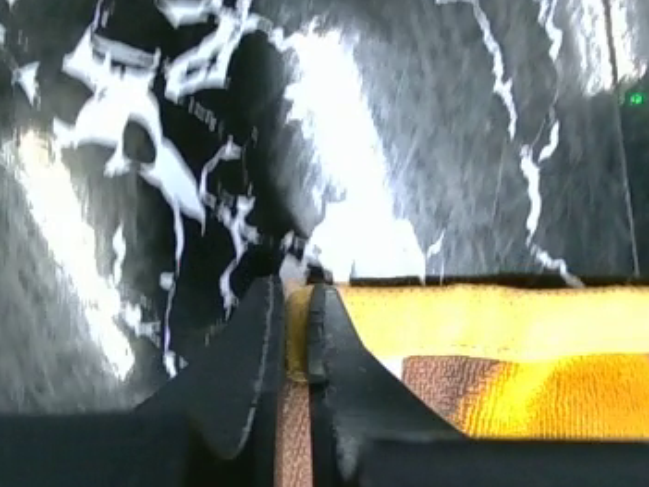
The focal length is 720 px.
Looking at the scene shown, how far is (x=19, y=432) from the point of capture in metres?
0.036

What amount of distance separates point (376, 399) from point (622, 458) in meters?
0.055

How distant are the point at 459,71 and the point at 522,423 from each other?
0.081 m

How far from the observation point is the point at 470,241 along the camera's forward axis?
15.6 centimetres

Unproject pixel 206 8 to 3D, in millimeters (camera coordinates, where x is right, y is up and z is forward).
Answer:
(-22, 43, 130)

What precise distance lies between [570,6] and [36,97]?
0.104m

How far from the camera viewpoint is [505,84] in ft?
0.475

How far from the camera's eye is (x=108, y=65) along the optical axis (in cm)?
13.1

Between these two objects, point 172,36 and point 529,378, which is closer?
point 172,36

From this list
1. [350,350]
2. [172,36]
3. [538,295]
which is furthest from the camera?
[538,295]

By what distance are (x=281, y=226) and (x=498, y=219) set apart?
47 millimetres

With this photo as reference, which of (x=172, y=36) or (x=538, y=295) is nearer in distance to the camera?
(x=172, y=36)

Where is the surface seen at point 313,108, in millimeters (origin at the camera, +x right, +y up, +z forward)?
(-2, 26, 140)

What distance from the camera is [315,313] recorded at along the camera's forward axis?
0.132 metres

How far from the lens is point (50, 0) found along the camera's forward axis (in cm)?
12.5

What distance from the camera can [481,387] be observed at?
165 millimetres

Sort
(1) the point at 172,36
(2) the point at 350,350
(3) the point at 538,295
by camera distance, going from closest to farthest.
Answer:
(2) the point at 350,350 → (1) the point at 172,36 → (3) the point at 538,295

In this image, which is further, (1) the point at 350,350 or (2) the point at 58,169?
(2) the point at 58,169

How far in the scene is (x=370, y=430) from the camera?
79 mm

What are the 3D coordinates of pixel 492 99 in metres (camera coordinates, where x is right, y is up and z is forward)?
(0.034, 0.029, 0.145)

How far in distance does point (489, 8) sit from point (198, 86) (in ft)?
0.190

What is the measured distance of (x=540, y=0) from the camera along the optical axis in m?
0.140

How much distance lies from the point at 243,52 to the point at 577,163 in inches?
2.93
